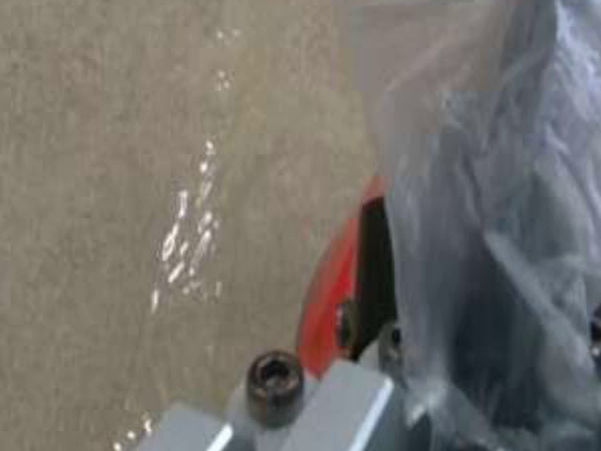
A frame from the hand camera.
> Range to pixel (x=75, y=164)? Reply in plain English.
Estimated at 43.3 centimeters.
> Guess how far pixel (x=143, y=157) is from the lens. Reply in plain English.
About 44.7 centimeters.
> How far is pixel (x=140, y=121) from me, looking through this camera? Reply in plain English.
Looks like 45.6 centimeters.
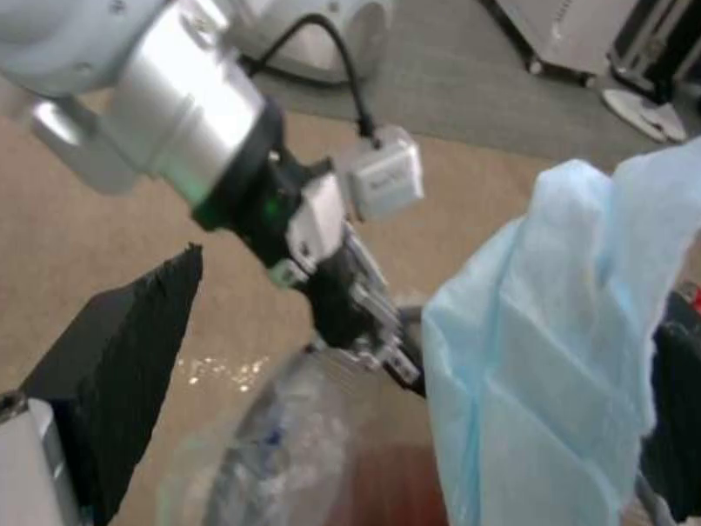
> Range to pixel (x=624, y=50)? Reply in plain English.
Estimated at 188.6 centimeters.
> Guess how far pixel (x=694, y=11) is from the lens. Reply in plain English.
About 175.0 centimeters.
> How far is pixel (x=656, y=139) from me, looking through this camera? Reply in plain English.
Looks like 164.8 centimeters.
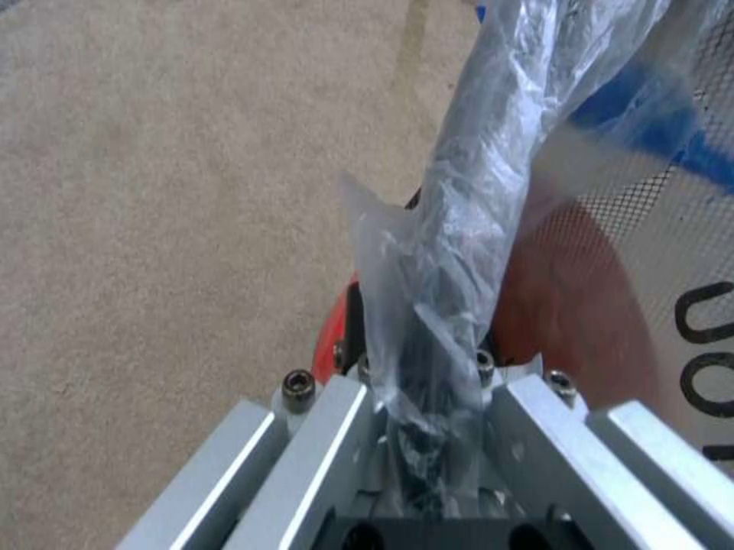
> Range to pixel (x=226, y=123)? Reply in plain English.
Estimated at 51.9 centimeters.
> Guess how far pixel (x=124, y=312) is from the lens. Reply in plain English.
About 37.4 centimeters.
> How far is pixel (x=271, y=243) from me, looking through this camera? Reply in plain English.
Looks like 45.4 centimeters.
